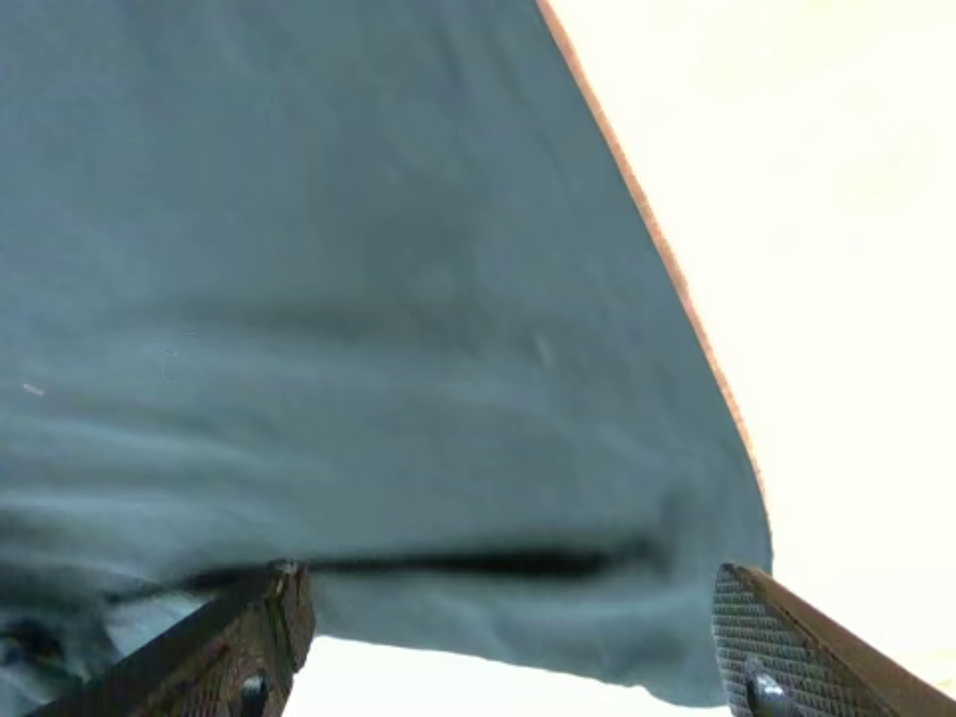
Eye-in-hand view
Is the dark fabric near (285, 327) beyond where the jaws end up after a 6.2 cm advance along their pointing direction?
yes
How much lateral travel brings the tool tip in line with the dark fabric?
I'd say 9 cm to the left.
